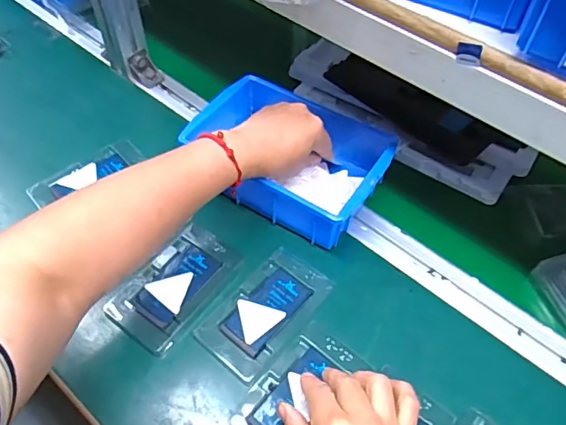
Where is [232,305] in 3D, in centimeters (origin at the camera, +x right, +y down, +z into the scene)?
(-4.8, 8.8, 47.1)

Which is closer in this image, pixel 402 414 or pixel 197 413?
pixel 402 414

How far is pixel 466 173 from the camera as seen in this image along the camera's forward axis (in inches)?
22.68

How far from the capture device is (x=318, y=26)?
1.539 feet

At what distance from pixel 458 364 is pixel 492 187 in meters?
0.213

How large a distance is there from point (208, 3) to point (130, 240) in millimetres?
606

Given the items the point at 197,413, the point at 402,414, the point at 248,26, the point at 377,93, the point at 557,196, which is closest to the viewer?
the point at 402,414

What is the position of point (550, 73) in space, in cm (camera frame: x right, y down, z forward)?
(17.8, -9.2, 34.1)

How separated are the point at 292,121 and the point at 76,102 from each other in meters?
0.329

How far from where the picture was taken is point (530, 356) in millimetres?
464

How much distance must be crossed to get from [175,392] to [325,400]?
0.481 ft

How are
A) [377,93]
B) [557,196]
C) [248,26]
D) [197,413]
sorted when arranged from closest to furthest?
[197,413] < [557,196] < [377,93] < [248,26]

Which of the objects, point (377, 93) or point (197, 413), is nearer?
point (197, 413)

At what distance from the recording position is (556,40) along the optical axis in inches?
12.49

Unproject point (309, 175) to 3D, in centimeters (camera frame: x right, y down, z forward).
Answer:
(3.0, -4.2, 56.4)

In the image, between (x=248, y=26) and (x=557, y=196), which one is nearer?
(x=557, y=196)

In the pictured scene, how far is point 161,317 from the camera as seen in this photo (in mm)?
466

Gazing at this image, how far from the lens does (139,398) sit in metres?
0.429

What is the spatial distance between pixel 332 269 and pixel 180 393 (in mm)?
185

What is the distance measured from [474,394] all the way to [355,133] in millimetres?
291

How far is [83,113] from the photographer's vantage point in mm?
636

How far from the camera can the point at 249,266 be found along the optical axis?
49.7cm

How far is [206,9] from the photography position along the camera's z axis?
86.0cm
